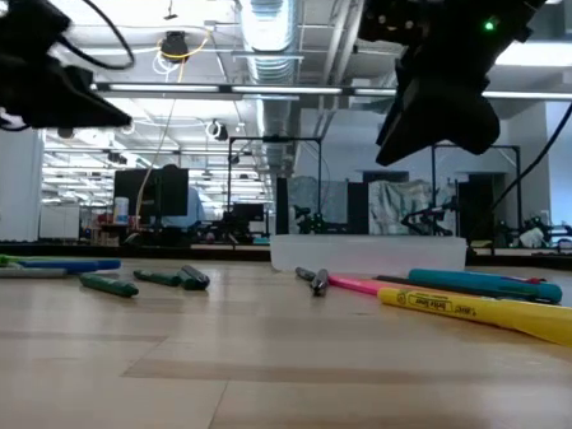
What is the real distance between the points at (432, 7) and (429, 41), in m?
0.023
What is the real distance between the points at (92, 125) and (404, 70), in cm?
29.4
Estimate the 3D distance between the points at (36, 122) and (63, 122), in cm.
2.3
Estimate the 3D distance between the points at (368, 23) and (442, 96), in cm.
8.1
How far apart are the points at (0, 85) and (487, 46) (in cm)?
36.1
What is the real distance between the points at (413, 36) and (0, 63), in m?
0.309
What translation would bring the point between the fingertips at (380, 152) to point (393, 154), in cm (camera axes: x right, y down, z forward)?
0.4, 0.5, -2.7
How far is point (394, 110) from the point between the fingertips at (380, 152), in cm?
4.0
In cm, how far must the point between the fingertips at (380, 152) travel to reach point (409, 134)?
4.9
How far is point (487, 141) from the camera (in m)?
0.265
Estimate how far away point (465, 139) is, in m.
0.267
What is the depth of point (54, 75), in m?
0.372
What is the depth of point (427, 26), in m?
0.294
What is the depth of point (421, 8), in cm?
28.7
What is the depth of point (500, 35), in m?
0.288
